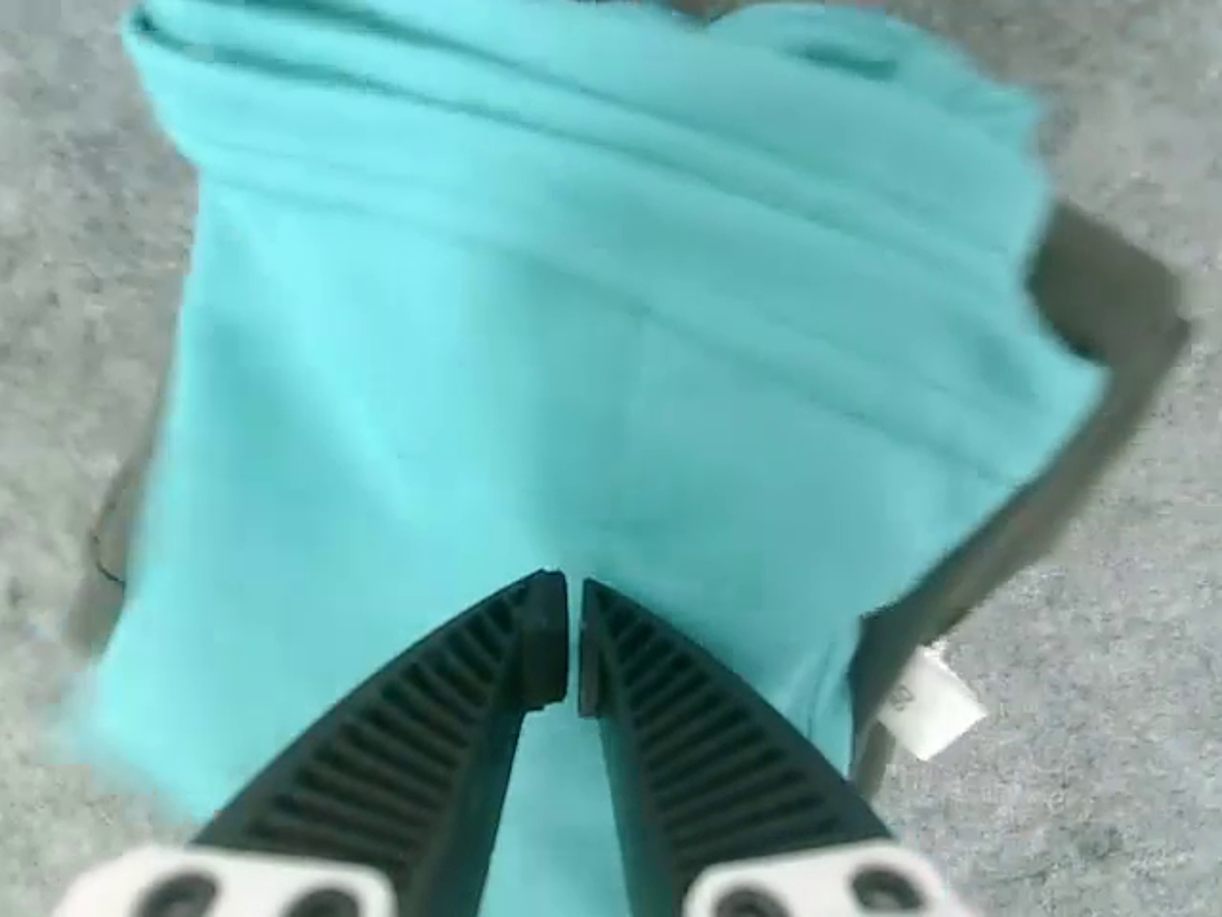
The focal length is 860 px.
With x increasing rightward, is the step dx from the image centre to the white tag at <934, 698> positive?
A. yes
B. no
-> A
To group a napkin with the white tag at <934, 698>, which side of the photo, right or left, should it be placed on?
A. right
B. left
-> A
